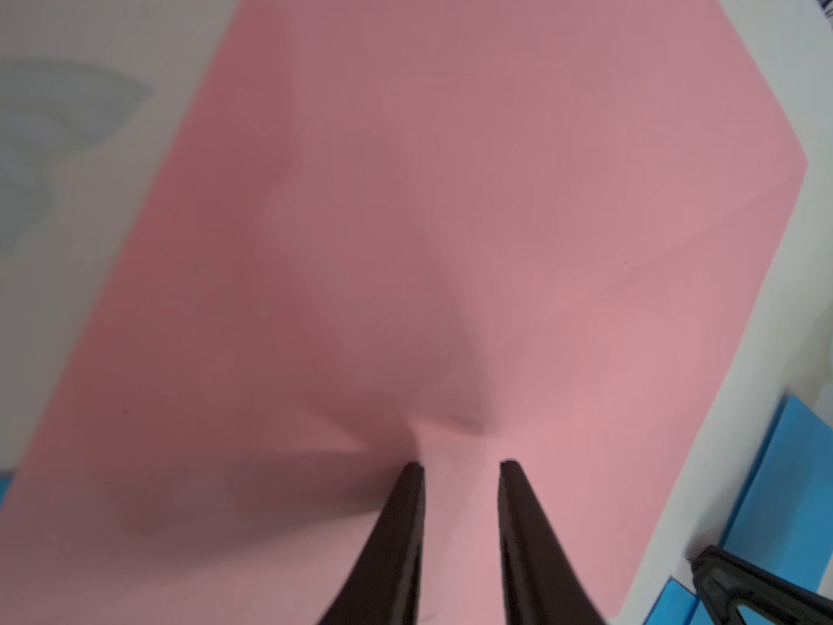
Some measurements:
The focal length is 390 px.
Left/right offset of the blue paper seen at (799, 497) with respect to the end effector? -> Right by 20.3 cm.
What is the full left/right, up/down, forward/back move of the jaws toward the pink sheet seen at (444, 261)? -> Left by 0.5 cm, up by 4.7 cm, forward by 1.9 cm.
Where is the blue paper seen at (799, 497) vertically relative to where my hand is pointing, in the wrist camera image? -> Down by 13.9 cm.
How far in front of the end effector tip, along its axis, is the blue paper seen at (799, 497)? -> Approximately 9.0 cm.
